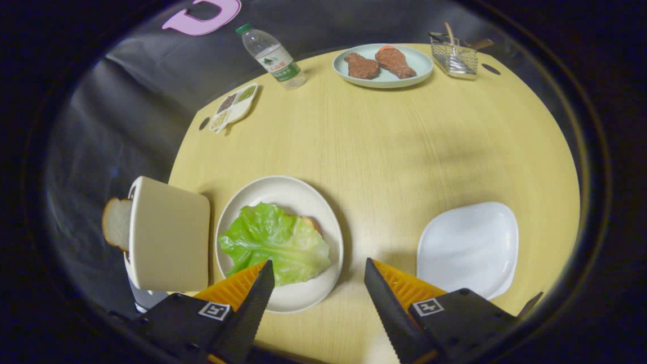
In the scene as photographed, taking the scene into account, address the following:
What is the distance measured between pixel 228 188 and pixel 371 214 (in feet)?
0.875

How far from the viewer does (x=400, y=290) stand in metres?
0.086

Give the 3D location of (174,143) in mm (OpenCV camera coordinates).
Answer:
(-654, -212, 599)

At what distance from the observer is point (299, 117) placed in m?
0.330

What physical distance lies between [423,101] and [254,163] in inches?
12.97

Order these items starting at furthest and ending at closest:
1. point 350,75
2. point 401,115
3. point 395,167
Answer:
point 350,75 → point 401,115 → point 395,167

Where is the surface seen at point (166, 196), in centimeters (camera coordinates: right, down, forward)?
(-26.3, 2.1, 22.5)

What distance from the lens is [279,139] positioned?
324 mm

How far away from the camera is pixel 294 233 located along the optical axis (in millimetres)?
218

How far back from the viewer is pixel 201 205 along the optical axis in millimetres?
298

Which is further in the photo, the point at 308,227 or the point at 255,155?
the point at 255,155

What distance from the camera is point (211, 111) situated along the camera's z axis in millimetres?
528

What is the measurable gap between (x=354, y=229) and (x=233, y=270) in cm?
18.8

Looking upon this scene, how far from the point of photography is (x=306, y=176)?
0.270 meters

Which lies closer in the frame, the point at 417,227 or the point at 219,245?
the point at 417,227

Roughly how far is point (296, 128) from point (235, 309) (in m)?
0.316

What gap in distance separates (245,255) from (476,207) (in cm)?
31.1

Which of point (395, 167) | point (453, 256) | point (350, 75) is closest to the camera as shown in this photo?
point (453, 256)

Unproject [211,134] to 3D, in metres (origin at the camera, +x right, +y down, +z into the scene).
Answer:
(-0.317, -0.161, 0.444)

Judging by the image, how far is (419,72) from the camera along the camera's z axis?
0.260 m

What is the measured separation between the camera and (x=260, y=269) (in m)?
0.118

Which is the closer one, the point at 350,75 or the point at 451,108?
the point at 451,108

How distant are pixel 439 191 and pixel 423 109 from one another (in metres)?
0.160
